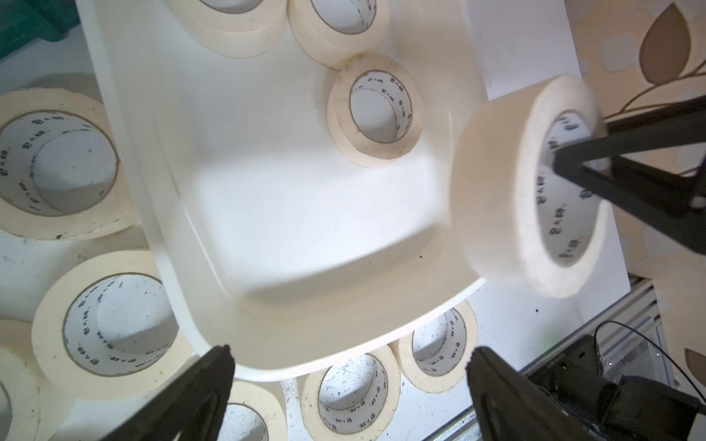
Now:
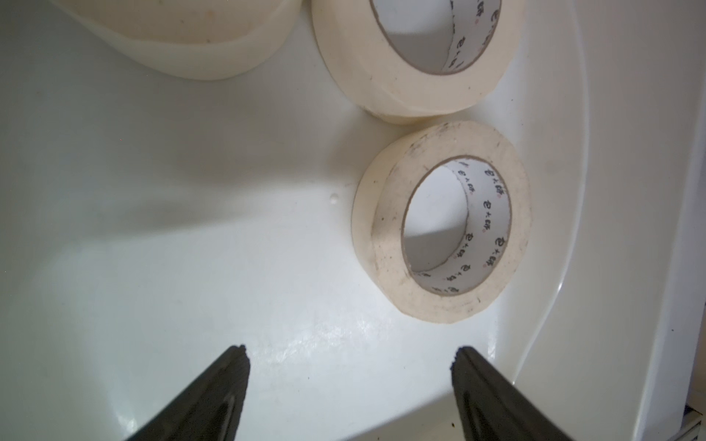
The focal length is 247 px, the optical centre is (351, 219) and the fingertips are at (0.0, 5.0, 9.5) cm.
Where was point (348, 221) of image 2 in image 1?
[326, 127]
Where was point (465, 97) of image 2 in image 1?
[369, 42]
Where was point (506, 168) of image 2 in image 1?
[400, 75]
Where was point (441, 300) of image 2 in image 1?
[381, 145]
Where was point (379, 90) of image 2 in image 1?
[325, 44]
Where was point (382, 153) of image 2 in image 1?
[335, 85]
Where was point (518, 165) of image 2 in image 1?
[406, 73]
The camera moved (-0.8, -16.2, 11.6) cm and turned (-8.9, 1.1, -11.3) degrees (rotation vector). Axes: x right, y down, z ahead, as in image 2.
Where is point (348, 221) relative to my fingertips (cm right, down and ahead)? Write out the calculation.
In image 1: (326, 127)
Lens distortion: small
Without the rotation = (326, 127) rotated by (8.9, -1.1, 11.3) degrees = (343, 76)
Parallax in y = 76 − 221 = -145 px
Pixels from centre = 76 − 219 = -143 px
Depth = (focal length × move down − pixels from centre × move ahead) ÷ parallax = (247 × (-16.2) − (-143) × 11.6) ÷ (-145) = (-4001.4 − (-1658.8)) ÷ (-145) = -2342.6 ÷ (-145) = 16.2 cm
Right of the camera = (x − centre x) × depth ÷ focal length = (348 − 351) × 16.2 ÷ 247 = -0.2 cm
Down from the camera = (y − centre y) × depth ÷ focal length = (221 − 219) × 16.2 ÷ 247 = 0.1 cm
From the fingertips = (right, down, depth) − fingertips = (-0.2, 0.1, 16.2) − (0.0, 5.0, 9.5) = (-0.2, -4.9, 6.7) cm
Between the fingers? no
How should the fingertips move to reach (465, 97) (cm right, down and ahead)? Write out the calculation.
In image 1: (369, 42)
Lens distortion: small, but non-square pixels can throw off triangulation
Depth by eye ≈ 13.5 cm
Right of the camera ≈ 6.3 cm
Down from the camera ≈ -6.3 cm
From the fingertips = (right, down, depth) − fingertips = (6.3, -6.3, 13.5) − (0.0, 5.0, 9.5) = (6.3, -11.3, 4.0) cm
Between the fingers? no
